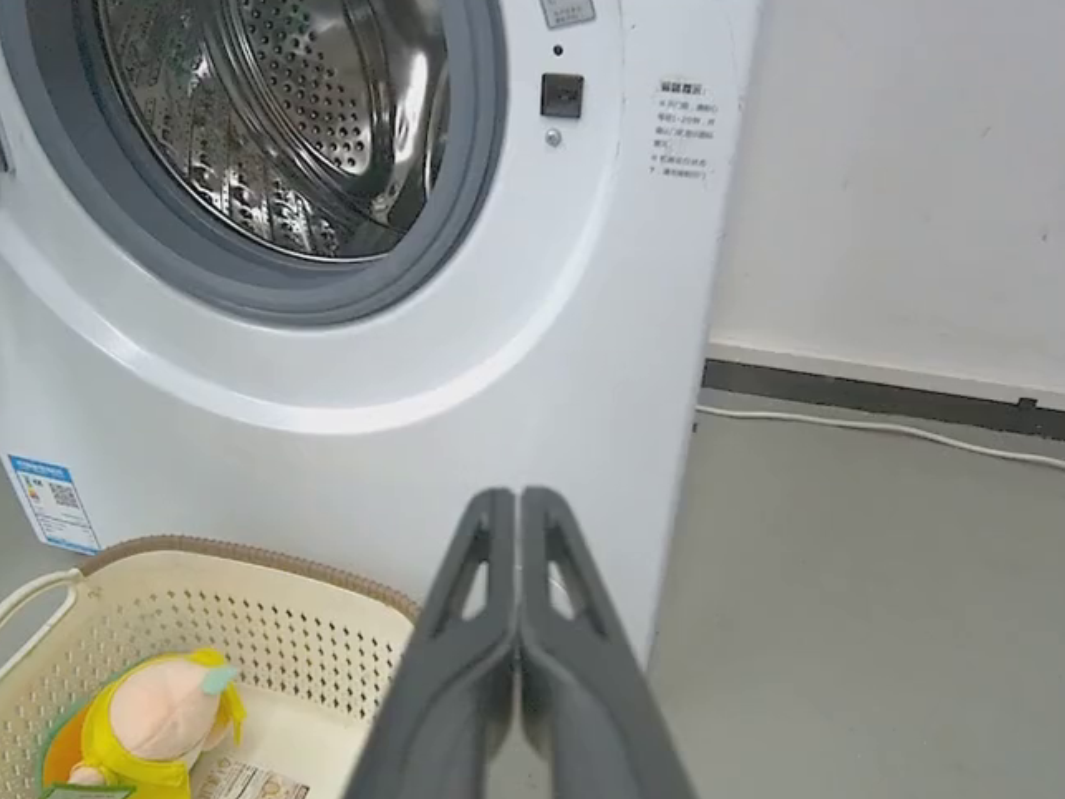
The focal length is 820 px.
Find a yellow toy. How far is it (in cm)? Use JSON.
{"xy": [166, 710], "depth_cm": 52.8}
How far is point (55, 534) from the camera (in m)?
0.79
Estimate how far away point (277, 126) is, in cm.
82.4
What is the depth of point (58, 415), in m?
0.68
